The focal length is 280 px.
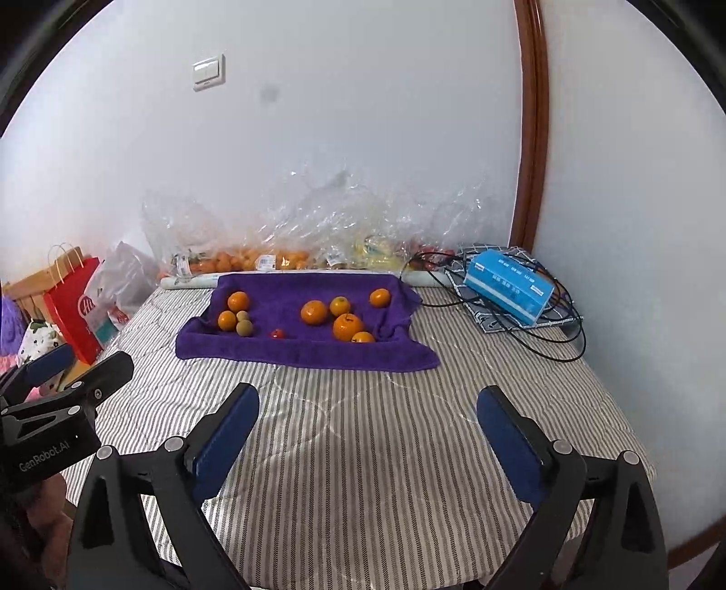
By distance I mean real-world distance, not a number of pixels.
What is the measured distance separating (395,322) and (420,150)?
43.5 centimetres

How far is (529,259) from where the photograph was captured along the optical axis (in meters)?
0.614

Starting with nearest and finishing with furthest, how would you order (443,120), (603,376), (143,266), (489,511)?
(489,511) < (603,376) < (443,120) < (143,266)

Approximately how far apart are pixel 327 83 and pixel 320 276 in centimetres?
44.4

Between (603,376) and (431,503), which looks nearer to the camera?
(431,503)

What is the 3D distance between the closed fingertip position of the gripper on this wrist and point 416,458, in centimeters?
18.6

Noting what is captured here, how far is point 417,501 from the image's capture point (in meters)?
0.220

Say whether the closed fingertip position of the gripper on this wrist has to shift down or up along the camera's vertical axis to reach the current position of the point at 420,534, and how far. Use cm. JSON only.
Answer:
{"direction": "down", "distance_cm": 16.9}

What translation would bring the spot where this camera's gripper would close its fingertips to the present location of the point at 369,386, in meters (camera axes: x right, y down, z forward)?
(0.000, 0.063, 0.218)

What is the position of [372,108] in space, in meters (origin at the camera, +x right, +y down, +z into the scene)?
(0.008, -0.449, 0.509)

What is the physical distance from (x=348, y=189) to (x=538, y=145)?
0.499 meters

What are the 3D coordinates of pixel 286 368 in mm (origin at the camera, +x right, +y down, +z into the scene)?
(-114, 83, 373)

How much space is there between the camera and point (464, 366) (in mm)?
374

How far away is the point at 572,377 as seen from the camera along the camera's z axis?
337 millimetres

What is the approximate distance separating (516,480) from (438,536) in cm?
19.4

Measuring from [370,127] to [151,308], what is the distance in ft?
2.125

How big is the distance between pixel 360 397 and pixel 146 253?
31.43 inches

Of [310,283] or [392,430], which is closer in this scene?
[392,430]

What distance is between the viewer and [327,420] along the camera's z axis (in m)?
0.302

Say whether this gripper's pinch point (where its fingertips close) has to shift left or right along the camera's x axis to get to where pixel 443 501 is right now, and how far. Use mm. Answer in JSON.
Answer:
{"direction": "right", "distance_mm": 72}

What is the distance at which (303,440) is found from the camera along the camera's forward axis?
0.278 metres

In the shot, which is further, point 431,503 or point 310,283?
point 310,283

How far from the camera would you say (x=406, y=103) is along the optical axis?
50.6 centimetres

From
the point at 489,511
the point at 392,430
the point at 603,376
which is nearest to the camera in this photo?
the point at 489,511

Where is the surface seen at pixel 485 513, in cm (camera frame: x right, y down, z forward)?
(11.4, 19.9, 20.0)

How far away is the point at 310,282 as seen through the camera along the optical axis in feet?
1.752

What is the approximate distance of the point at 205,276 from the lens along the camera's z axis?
1.813ft
